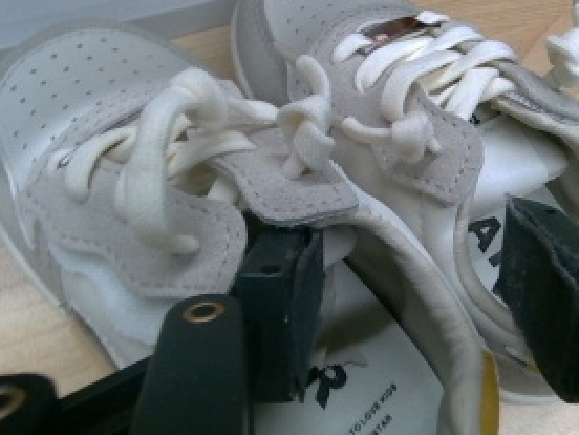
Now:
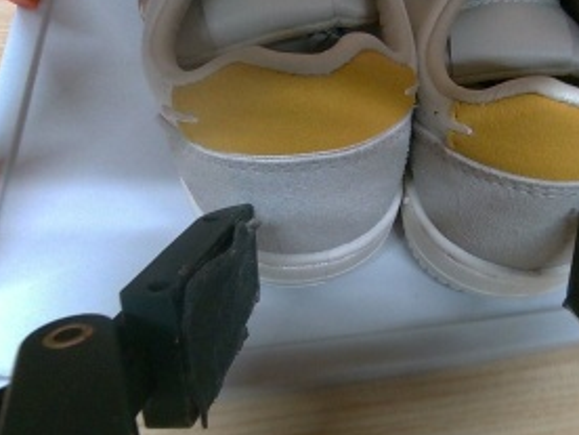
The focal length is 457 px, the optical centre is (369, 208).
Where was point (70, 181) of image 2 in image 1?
out of view
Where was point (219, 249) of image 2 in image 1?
on the gripper
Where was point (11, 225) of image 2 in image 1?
out of view
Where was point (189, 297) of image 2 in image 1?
on the gripper
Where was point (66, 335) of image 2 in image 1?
on the gripper
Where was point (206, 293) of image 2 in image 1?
on the gripper
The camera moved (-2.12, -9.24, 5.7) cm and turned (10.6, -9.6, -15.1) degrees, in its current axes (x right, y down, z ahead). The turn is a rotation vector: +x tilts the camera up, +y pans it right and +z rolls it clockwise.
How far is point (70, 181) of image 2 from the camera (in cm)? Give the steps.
In image 1: out of view, so can't triangulate
Depth by eye ~ 13.7 cm
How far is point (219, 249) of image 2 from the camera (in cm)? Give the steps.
In image 1: it moves with the camera, so can't triangulate
Depth by eye ~ 7.9 cm
